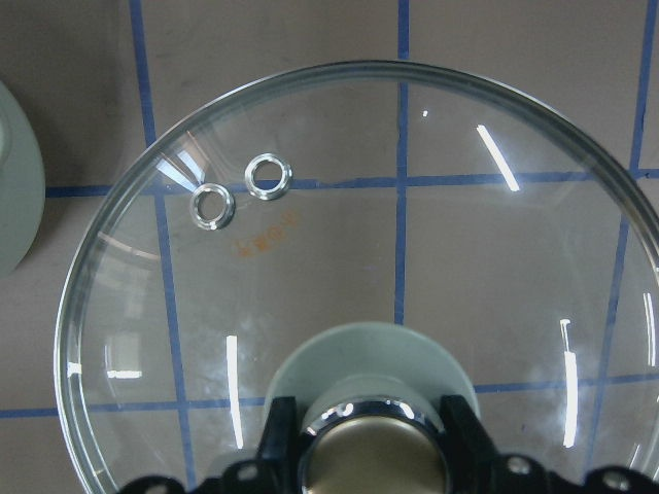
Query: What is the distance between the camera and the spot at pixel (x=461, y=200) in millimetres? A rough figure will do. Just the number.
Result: 459
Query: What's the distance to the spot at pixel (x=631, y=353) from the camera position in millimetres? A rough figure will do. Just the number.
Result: 441
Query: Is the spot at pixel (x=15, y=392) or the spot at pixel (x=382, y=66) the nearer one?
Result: spot at pixel (x=382, y=66)
